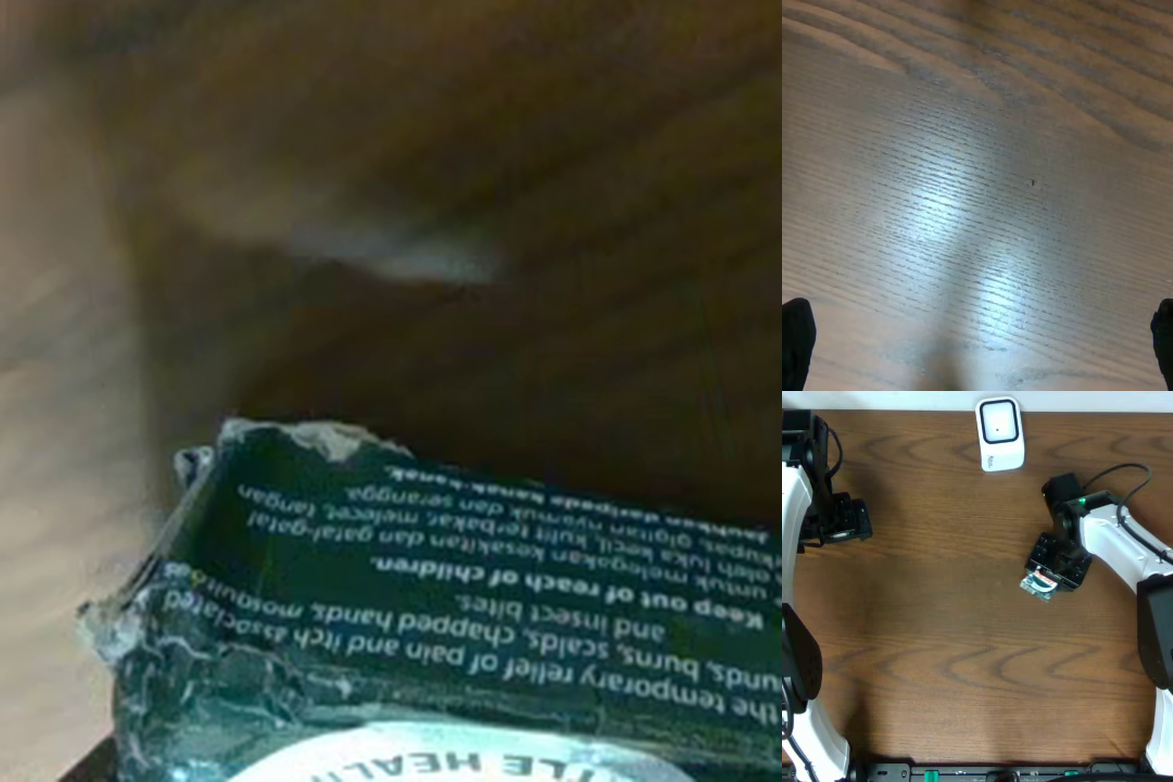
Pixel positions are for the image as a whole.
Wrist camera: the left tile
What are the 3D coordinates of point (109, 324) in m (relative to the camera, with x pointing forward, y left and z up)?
(0.090, 0.024, 0.006)

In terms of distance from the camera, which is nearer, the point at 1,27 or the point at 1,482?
the point at 1,27

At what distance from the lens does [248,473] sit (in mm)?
81

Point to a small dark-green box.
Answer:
(558, 612)

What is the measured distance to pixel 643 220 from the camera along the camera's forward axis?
0.240 feet

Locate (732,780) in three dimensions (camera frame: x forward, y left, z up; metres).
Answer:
(0.062, -0.021, -0.024)

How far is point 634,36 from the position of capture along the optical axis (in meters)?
0.067

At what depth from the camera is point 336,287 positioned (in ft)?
0.271

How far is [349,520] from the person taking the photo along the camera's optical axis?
0.252 feet

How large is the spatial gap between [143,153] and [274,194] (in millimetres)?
10

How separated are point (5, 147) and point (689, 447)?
0.195 feet

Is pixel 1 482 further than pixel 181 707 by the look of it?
Yes

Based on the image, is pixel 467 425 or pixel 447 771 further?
pixel 467 425

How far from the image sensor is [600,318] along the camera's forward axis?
78 mm

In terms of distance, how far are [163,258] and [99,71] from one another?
0.015 m

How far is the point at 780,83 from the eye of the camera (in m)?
0.066

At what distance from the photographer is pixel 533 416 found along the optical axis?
3.32 inches
